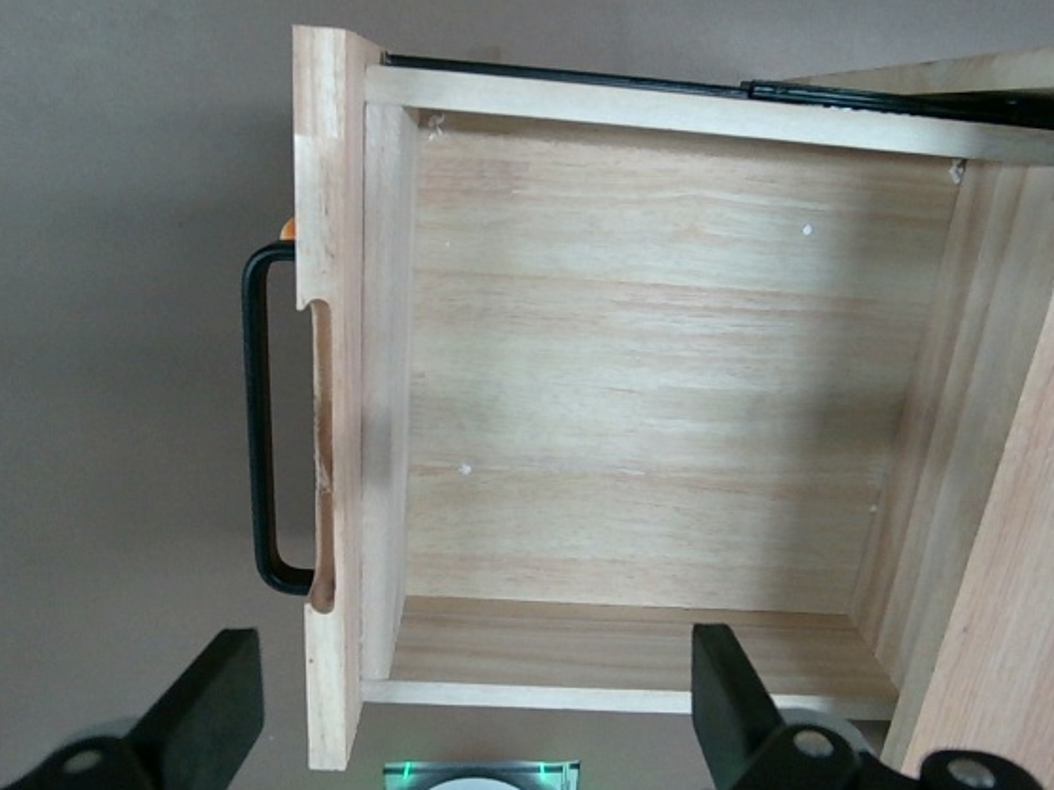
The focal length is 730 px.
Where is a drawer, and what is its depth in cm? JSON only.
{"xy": [675, 358], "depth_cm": 37.3}
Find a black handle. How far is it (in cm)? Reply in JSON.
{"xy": [288, 579], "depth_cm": 34.4}
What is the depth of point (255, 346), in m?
0.31
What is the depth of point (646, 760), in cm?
73.5
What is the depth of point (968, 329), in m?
0.34
